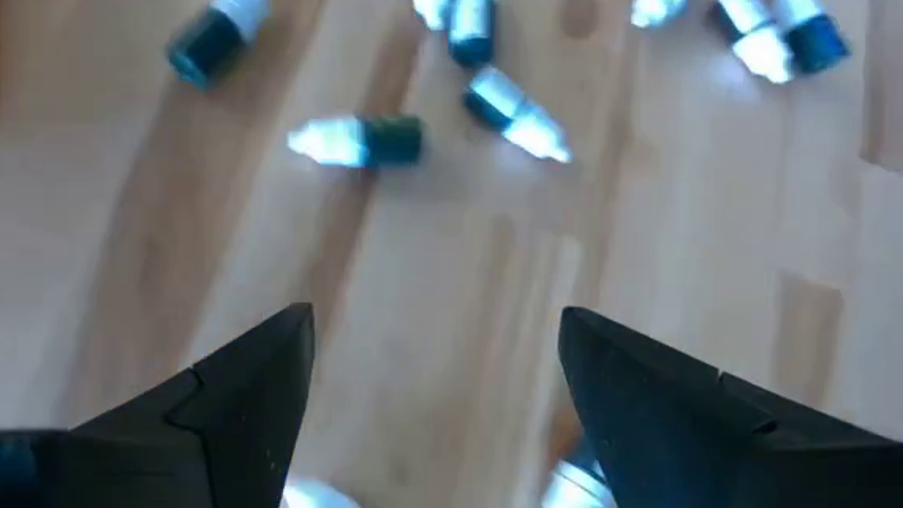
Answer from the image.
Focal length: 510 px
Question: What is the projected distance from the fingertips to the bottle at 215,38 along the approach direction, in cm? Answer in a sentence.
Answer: Moving straight along its axis, the tool tip reaches the level of the bottle at 215,38 after 10.2 cm.

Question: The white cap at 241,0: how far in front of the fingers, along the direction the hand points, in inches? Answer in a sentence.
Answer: The white cap at 241,0 lies ahead of the gripper tips, along the gripper axis, by 4.4 in.

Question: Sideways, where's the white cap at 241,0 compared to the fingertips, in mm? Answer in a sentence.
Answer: The left/right gap between the gripper fingers and the white cap at 241,0 measures 70 mm to the left.

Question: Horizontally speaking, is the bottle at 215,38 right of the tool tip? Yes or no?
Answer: no

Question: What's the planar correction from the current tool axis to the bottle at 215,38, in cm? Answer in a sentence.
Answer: The sideways and vertical offset from the gripper's axis to the bottle at 215,38 is 7.7 cm to the left and 6.3 cm up.

